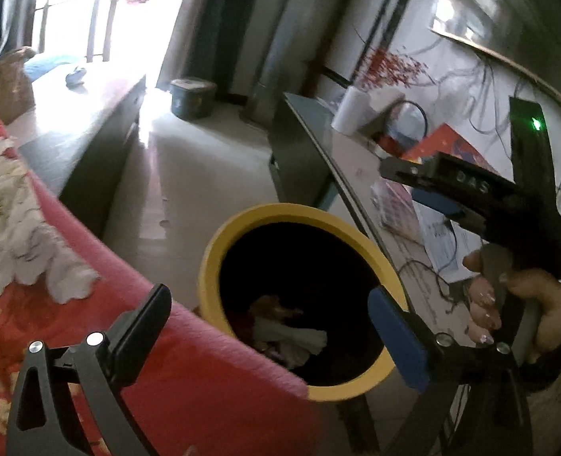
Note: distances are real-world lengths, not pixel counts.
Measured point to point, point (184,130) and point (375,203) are 1267 mm apart.
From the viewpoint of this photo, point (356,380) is 207 mm away.
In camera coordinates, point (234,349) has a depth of 149 mm.
